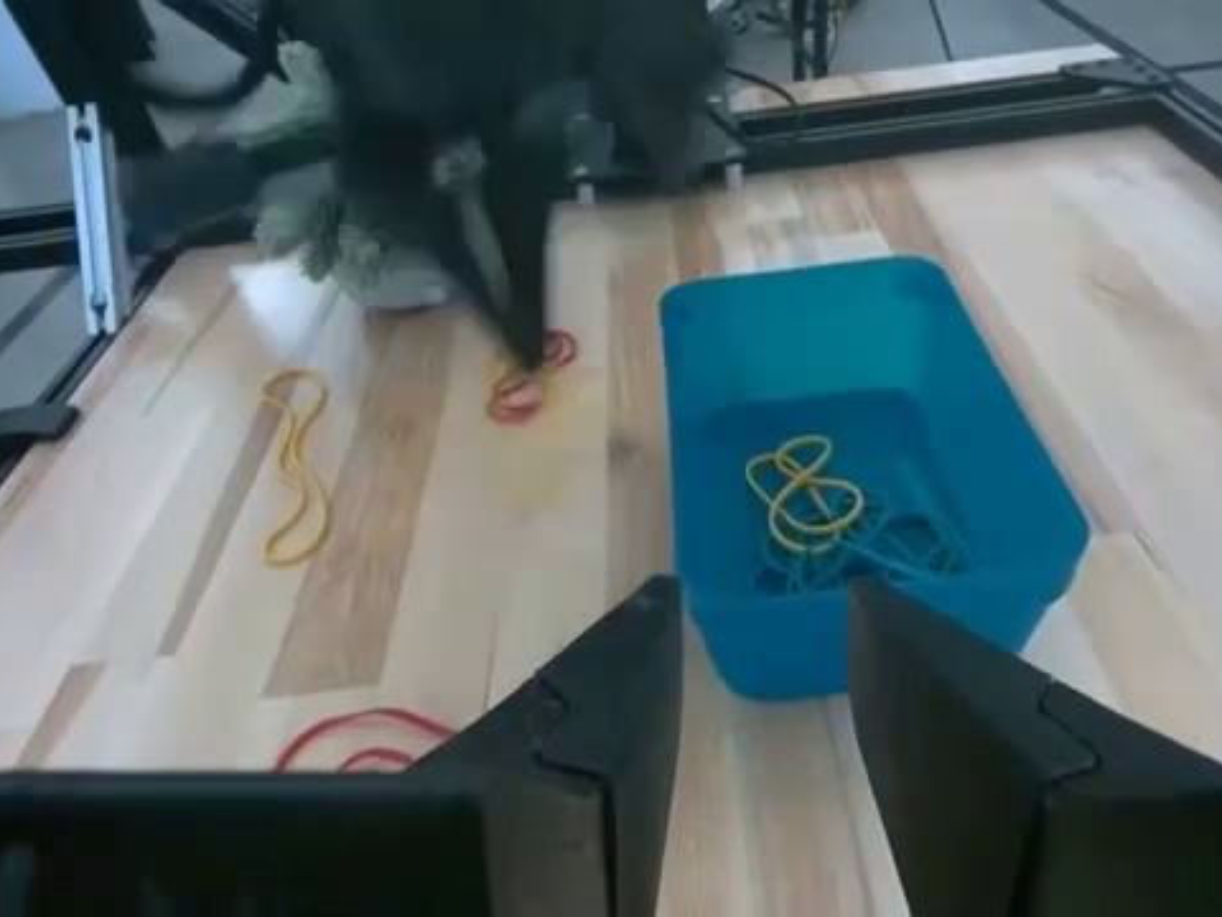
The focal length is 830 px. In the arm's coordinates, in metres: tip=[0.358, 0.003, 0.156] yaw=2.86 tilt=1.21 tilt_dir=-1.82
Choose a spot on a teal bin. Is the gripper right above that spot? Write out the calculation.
Teal bin: pixel (833, 352)
Where the gripper would land: below the image
Offset right in the image ≈ 0.047 m
Offset up in the image ≈ 0.266 m
Image right, in the arm's axes = (cos(yaw), sin(yaw)) = (cos(2.86), sin(2.86)) = (-0.961, 0.278)
Image up, in the arm's axes = (-sin(yaw), cos(yaw)) = (-0.278, -0.961)
Move = offset right × image right + offset up × image up = 0.047 × (-0.961, 0.278) + 0.266 × (-0.278, -0.961) = (-0.119, -0.243) m
New position = tip + move = (0.358, 0.003) + (-0.119, -0.243) = (0.239, -0.240) m
Length of the move = √((-0.119)² + (-0.243)²) = 0.271 m
Lined up (within 0.02 m)? 0.271 ≥ 0.02, so no
